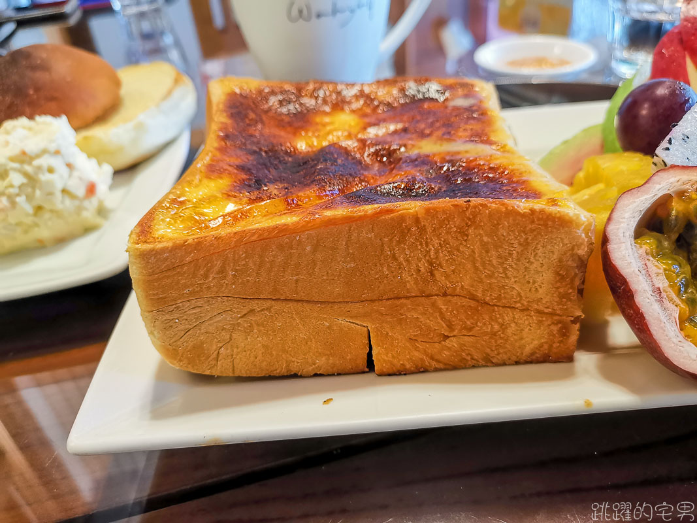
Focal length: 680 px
How far does the camera sit from the thick toast slice located at column 358, row 235?
Options: 7.0 inches | 4.9 inches
7.0 inches
How far is the bread roll located at column 142, row 115 from where the picture was taken?
Options: 21.3 inches | 11.2 inches | 40.5 inches
11.2 inches
From the camera, how far is the green melon slice located at column 573, row 154?
Options: 9.7 inches | 21.1 inches | 4.4 inches
9.7 inches
